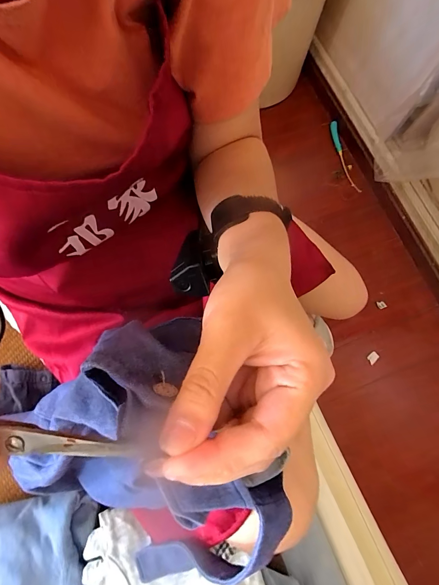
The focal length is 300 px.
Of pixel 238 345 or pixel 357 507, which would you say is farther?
pixel 357 507

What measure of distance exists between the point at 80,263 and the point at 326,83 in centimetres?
118.1

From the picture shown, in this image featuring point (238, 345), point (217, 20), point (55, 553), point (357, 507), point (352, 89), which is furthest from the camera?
point (352, 89)

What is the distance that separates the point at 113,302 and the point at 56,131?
0.20 meters

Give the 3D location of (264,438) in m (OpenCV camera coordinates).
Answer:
(0.017, 0.055, 0.112)

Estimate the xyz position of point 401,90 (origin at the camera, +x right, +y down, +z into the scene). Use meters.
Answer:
(0.505, -0.561, 0.822)

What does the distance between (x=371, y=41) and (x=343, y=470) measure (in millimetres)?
1159

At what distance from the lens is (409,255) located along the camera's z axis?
3.200ft

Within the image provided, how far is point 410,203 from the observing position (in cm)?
93.4

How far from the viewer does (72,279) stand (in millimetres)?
316

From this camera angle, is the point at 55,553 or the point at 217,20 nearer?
the point at 217,20

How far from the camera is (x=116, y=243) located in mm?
320

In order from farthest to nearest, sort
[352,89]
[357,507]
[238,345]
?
[352,89] → [357,507] → [238,345]

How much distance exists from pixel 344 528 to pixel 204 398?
1.631 feet

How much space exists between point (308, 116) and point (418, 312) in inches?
33.05

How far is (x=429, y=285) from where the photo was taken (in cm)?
95.2

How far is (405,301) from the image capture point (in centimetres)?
103.1

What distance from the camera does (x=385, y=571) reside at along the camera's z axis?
1.682 ft

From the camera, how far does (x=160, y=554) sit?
0.32 m

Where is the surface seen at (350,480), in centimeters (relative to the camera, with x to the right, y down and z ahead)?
(24.9, 35.6, 56.2)

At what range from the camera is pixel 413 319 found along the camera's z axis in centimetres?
102.0

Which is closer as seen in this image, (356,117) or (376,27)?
(376,27)

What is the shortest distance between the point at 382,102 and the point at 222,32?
0.93 metres
